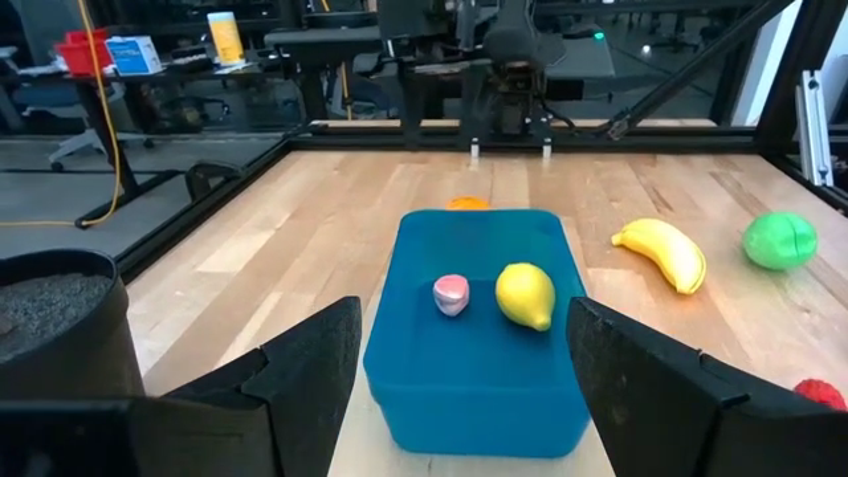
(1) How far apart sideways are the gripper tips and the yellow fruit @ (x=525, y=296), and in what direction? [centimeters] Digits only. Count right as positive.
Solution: 5.9
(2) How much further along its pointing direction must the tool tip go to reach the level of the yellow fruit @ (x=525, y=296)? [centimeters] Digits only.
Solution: 18.1
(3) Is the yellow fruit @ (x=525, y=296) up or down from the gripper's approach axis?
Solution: down
